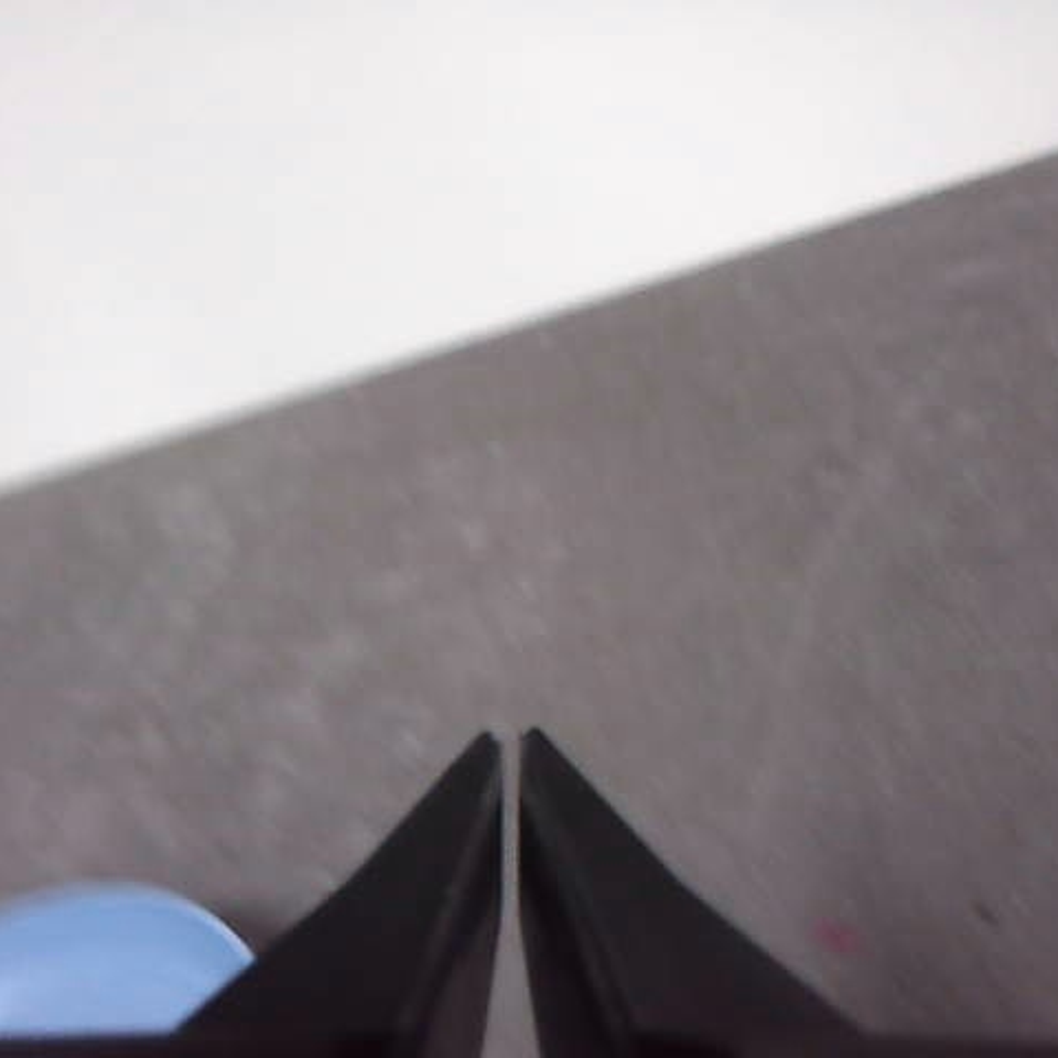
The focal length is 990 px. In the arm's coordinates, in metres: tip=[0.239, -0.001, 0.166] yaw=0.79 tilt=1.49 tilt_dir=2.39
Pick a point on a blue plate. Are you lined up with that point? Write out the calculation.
Blue plate: at (82, 957)
Spot straight below the gripper: below the image
Gap right in the image ≈ -0.190 m
Gap up in the image ≈ 0.127 m
Image right, in the arm's axes = (cos(yaw), sin(yaw)) = (cos(0.79), sin(0.79)) = (0.704, 0.710)
Image up, in the arm's axes = (-sin(yaw), cos(yaw)) = (-0.710, 0.704)
Move = gap right × image right + gap up × image up = -0.190 × (0.704, 0.710) + 0.127 × (-0.710, 0.704) = (-0.224, -0.045) m
Goal = tip + move = (0.239, -0.001) + (-0.224, -0.045) = (0.015, -0.046) m
Distance to move = √((-0.224)² + (-0.045)²) = 0.228 m
Lined up (within 0.02 m)? 0.228 ≥ 0.02, so no
